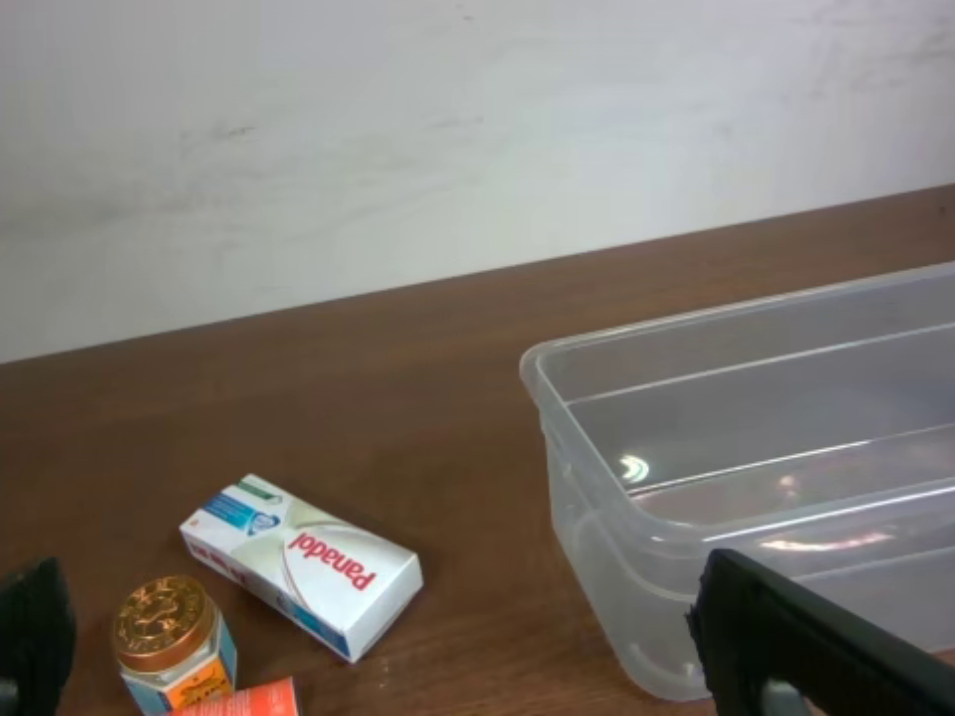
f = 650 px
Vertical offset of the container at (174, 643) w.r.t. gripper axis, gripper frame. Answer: 12.8cm down.
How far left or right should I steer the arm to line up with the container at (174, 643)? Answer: 8.0cm to the left.
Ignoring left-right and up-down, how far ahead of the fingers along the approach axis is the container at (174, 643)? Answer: Around 9.8cm.
